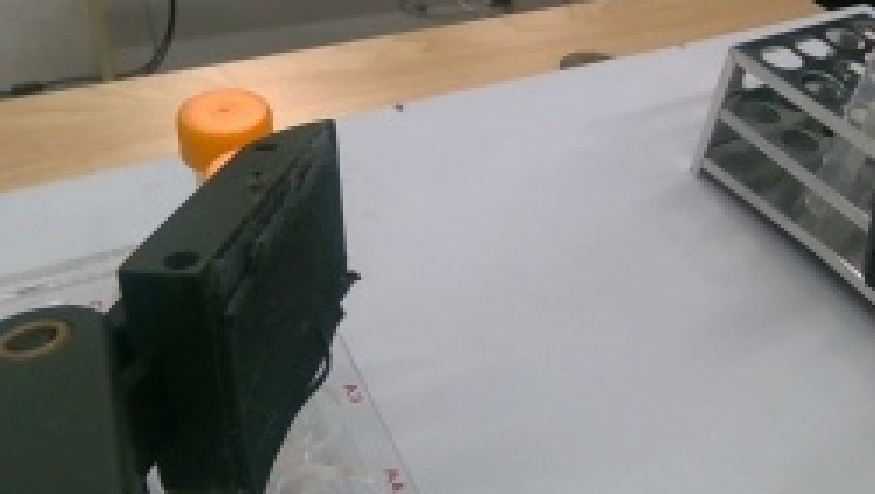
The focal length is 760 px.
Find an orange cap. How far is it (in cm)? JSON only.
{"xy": [222, 113], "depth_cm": 17.4}
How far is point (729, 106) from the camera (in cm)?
36.0
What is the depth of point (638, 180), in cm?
37.6
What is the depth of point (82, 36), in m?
1.661
